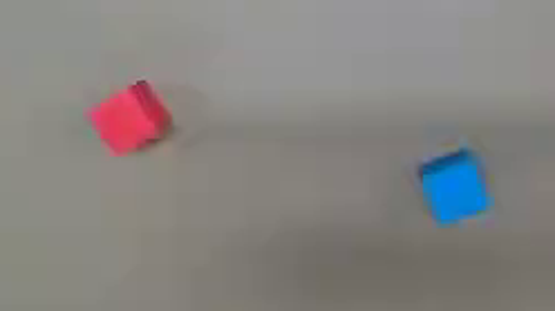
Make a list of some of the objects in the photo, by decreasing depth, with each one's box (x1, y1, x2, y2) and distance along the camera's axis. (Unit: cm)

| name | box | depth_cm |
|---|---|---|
| red cube | [90, 81, 172, 154] | 56.2 |
| blue cube | [421, 150, 490, 226] | 56.0 |

